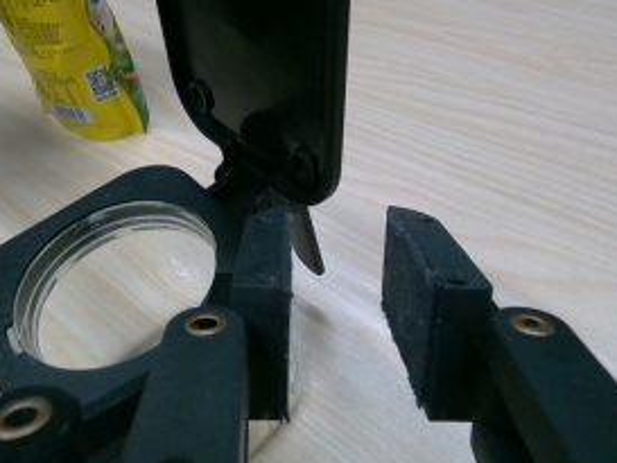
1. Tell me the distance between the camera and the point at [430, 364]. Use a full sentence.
The range from the camera to the point at [430, 364] is 0.080 m.
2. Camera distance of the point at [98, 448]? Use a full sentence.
The point at [98, 448] lies at roughly 0.063 m from the camera.
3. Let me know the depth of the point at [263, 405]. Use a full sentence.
Looking through the camera, the point at [263, 405] is about 0.080 m away.
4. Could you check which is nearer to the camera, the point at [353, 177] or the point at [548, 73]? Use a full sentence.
Between the point at [353, 177] and the point at [548, 73], the lens is nearest to the point at [353, 177].
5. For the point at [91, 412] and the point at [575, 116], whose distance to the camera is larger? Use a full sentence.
Seen from the camera, of the point at [91, 412] and the point at [575, 116] the further one is the point at [575, 116].
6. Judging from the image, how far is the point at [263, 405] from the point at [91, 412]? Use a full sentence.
The distance separating the point at [263, 405] and the point at [91, 412] is roughly 0.027 m.
